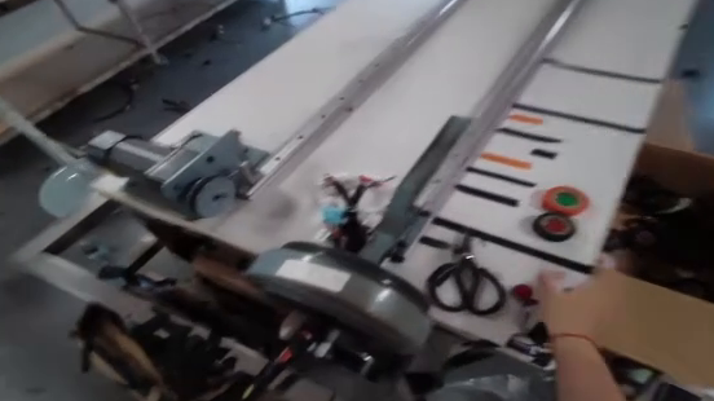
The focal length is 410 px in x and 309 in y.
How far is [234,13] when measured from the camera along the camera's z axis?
2605mm

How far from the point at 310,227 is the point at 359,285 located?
26.9 centimetres

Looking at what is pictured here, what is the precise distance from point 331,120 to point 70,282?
59.2cm

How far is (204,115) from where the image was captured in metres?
0.86

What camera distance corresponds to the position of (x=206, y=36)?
249.6 centimetres

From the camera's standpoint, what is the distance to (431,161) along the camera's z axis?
1.753 feet

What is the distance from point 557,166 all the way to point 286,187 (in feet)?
1.55

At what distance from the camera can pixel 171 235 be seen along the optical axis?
0.80m

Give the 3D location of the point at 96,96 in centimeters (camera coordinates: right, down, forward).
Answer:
(-147.1, -76.6, 227.2)

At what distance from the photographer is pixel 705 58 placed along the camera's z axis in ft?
7.06

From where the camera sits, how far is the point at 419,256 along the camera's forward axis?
604 mm

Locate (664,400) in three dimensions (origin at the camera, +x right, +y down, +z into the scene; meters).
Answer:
(0.745, 0.650, 1.002)

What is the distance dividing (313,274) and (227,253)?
16.83 inches

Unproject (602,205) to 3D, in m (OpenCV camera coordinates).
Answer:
(0.391, 0.015, 0.688)

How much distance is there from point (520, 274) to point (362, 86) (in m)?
0.58

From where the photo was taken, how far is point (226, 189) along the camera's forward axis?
0.62 meters

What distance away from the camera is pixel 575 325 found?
19.52 inches
